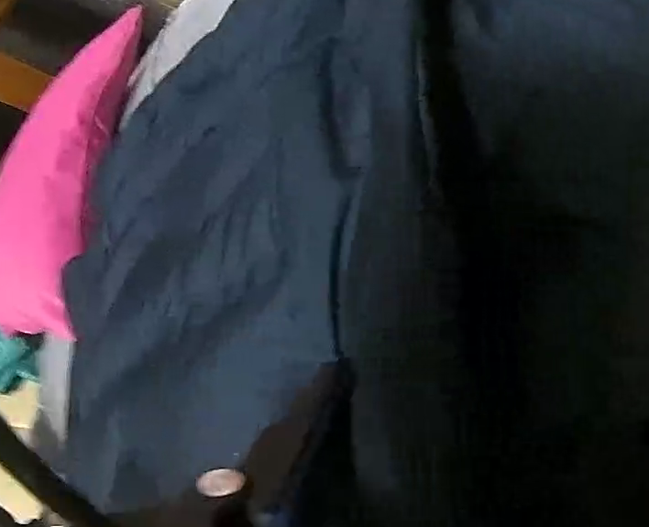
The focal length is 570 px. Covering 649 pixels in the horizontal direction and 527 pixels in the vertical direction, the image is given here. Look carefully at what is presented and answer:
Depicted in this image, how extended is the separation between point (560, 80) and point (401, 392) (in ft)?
0.264

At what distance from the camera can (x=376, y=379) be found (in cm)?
10.4

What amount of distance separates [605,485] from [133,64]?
748 mm

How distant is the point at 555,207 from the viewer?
0.113 m

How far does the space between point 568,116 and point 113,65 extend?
2.154 feet

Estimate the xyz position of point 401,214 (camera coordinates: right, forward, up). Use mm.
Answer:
(16, 118, 10)

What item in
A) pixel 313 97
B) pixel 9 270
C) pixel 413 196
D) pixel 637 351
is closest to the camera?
pixel 637 351

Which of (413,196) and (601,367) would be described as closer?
(601,367)

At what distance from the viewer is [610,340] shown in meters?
0.095

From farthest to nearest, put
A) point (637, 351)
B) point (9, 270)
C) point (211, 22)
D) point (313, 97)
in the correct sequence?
1. point (9, 270)
2. point (211, 22)
3. point (313, 97)
4. point (637, 351)

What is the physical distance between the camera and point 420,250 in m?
0.113

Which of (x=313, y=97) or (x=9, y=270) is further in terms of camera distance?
(x=9, y=270)

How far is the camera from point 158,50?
0.639 metres

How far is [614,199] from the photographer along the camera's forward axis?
0.345ft

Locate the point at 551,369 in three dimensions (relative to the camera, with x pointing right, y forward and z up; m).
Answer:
(0.042, 0.100, -0.021)

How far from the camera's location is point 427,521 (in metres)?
0.088

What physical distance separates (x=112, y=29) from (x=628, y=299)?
0.719m

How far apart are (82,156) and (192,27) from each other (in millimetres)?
198

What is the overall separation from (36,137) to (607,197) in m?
0.727

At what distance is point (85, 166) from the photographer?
2.090 feet

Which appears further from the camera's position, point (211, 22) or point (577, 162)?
point (211, 22)

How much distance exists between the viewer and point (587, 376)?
96 mm

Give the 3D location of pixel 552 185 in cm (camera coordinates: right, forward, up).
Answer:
(4.9, 11.4, 1.7)
